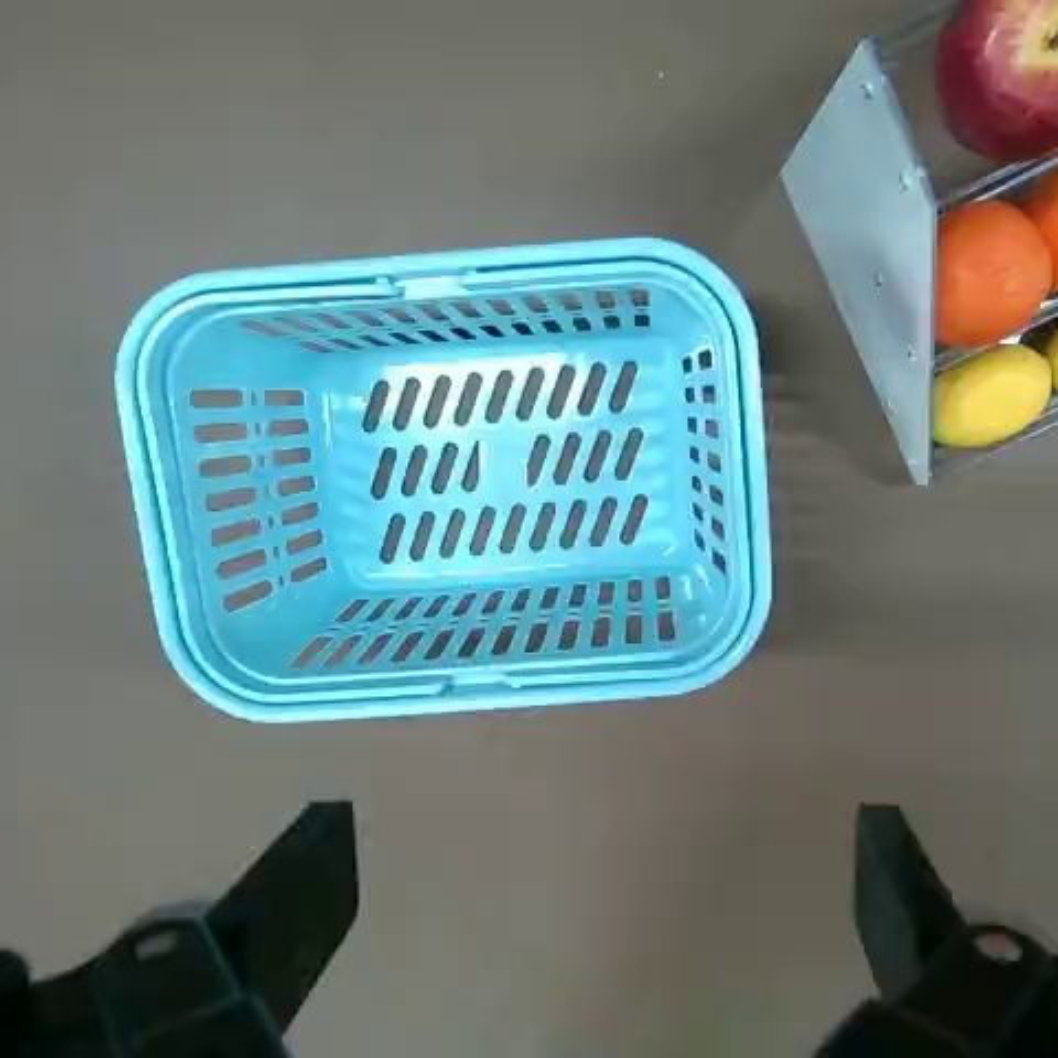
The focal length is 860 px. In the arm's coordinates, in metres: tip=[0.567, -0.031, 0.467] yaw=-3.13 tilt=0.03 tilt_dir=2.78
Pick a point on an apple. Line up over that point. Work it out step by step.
Apple: pixel (1032, 71)
Where the gripper would land: (639, 523)
Gap right in the picture ≈ 0.155 m
Gap up in the picture ≈ 0.205 m
Picture right, in the arm's axes = (cos(yaw), sin(yaw)) = (cos(-3.13), sin(-3.13)) = (-1.000, -0.012)
Picture up, in the arm's axes = (-sin(yaw), cos(yaw)) = (0.012, -1.000)
Move = gap right * picture right + gap up * picture up = 0.155 * (-1.000, -0.012) + 0.205 * (0.012, -1.000) = (-0.153, -0.207) m
New position = tip + move = (0.567, -0.031) + (-0.153, -0.207) = (0.414, -0.238) m
Length of the move = sqrt((-0.153)^2 + (-0.207)^2) = 0.257 m
Lined up before moving (within 0.02 m)? 0.257 >= 0.02, so no
